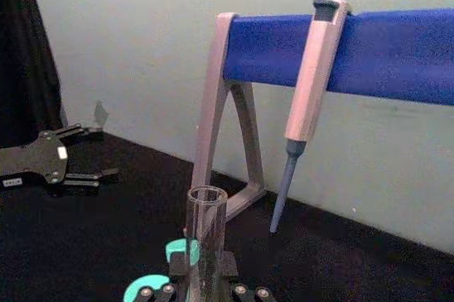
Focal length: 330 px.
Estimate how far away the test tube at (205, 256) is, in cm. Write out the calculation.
Real size ≈ 1.5 cm
Opposite edges: (185, 255), (221, 257)
Apparent size = √((221 - 185)² + (257 - 255)²) = 36 px
Depth = focal length · real size / apparent size = 330 · 1.5 / 36 = 13.8 cm
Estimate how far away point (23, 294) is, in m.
0.357
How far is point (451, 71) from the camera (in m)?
0.234
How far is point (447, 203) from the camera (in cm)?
37.2
